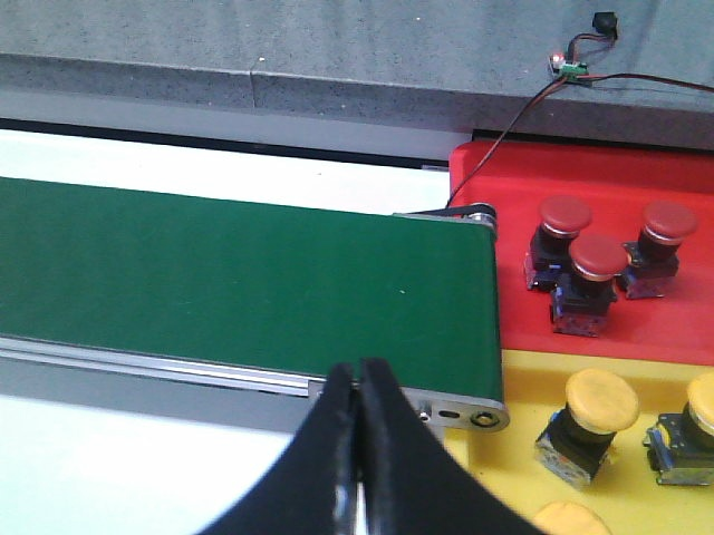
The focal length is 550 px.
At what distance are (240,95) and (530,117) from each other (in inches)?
10.92

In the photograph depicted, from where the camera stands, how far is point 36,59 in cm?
54.7

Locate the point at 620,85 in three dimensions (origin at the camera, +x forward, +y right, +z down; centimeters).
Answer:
(50.9, 24.6, -15.6)

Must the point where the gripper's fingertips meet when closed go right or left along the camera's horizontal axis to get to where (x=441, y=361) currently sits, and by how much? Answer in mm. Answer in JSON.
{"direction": "right", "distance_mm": 48}

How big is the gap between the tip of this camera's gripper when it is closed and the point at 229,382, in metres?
0.226

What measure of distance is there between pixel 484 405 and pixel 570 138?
33.7 centimetres

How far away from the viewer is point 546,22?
2.025ft

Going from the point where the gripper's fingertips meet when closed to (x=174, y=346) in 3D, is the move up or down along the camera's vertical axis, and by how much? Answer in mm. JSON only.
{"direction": "down", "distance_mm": 22}

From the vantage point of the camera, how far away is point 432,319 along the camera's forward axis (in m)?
0.346

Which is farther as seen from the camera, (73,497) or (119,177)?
(119,177)

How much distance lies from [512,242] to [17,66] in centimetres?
51.7

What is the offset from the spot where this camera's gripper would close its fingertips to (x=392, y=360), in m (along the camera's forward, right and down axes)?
(0.206, 0.020, 0.030)

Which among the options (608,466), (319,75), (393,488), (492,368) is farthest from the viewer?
(319,75)

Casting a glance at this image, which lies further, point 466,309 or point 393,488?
point 466,309

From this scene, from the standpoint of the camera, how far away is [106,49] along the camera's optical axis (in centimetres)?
55.4

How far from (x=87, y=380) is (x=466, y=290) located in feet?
0.897

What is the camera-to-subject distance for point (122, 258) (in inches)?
14.98

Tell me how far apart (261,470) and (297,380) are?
0.074 meters

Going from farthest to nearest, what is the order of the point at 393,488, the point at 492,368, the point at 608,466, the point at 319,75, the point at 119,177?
1. the point at 119,177
2. the point at 319,75
3. the point at 608,466
4. the point at 492,368
5. the point at 393,488

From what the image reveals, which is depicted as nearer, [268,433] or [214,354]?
[214,354]

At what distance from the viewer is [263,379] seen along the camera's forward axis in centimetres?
32.0

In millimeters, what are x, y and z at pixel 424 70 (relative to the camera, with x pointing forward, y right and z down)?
(530, 68, -177)

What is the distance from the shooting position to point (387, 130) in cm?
56.3

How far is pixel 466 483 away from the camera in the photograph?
0.070 meters

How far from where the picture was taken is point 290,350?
327 mm

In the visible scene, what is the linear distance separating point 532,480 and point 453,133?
1.111 ft

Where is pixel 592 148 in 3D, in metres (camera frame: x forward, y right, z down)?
(0.536, 0.232, -0.103)
